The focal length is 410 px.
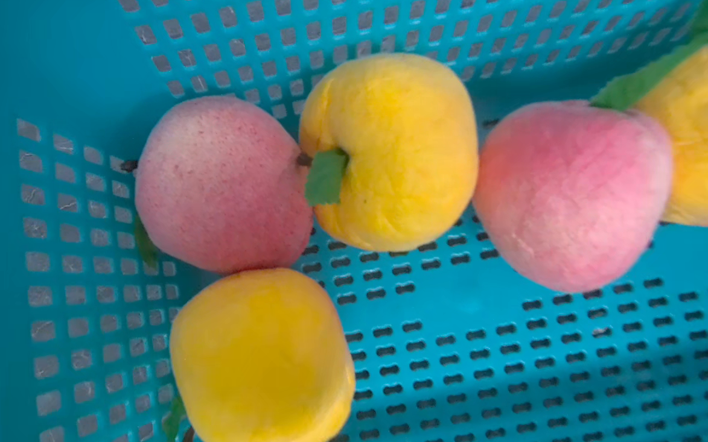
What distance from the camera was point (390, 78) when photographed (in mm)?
148

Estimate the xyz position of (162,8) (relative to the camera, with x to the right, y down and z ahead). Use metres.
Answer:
(-0.068, -0.070, 0.142)

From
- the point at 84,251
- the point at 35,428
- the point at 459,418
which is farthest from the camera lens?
the point at 459,418

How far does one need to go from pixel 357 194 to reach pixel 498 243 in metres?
0.067

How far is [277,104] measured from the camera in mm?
194

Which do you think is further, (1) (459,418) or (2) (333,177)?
(1) (459,418)

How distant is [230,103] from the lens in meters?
0.156

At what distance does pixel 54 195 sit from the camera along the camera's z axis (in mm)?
133

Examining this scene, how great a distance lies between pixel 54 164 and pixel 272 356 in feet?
0.328

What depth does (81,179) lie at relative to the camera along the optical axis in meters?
0.146

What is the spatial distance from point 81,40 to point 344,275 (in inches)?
5.68

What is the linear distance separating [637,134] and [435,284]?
100mm

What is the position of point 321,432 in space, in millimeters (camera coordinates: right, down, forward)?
(-12, 73, 144)

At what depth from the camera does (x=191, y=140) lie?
142 millimetres

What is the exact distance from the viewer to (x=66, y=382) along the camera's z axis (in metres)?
0.121

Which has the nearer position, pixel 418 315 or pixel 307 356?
pixel 307 356

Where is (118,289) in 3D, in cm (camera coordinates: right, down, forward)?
(-9.5, 2.6, 15.2)

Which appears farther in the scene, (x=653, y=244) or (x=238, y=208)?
(x=653, y=244)

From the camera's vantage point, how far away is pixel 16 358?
0.352 feet

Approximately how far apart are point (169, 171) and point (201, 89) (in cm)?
5.4

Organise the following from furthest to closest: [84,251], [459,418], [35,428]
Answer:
[459,418] → [84,251] → [35,428]

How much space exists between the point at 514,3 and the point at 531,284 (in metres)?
0.121

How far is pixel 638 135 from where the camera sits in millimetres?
151
